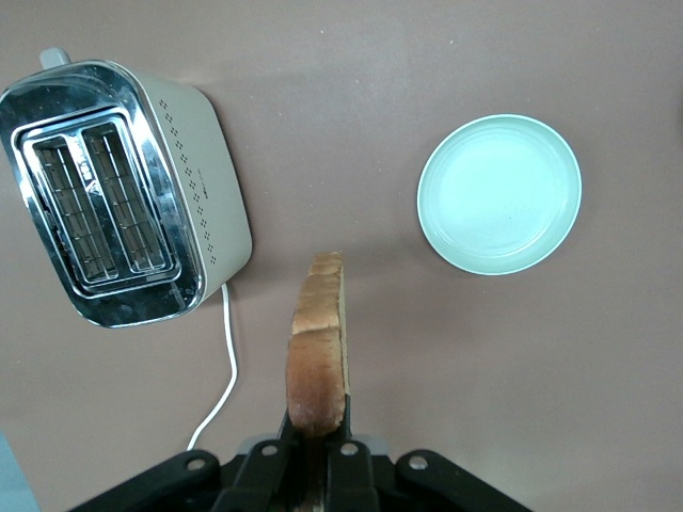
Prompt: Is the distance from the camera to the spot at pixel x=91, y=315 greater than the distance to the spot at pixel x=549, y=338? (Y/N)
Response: N

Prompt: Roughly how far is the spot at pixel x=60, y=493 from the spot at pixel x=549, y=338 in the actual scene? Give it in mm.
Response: 869 millimeters

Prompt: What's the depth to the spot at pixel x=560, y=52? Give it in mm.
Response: 483 millimeters

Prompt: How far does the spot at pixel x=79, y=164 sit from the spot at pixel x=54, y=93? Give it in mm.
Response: 63 millimeters

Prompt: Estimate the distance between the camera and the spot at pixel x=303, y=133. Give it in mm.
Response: 533 millimeters

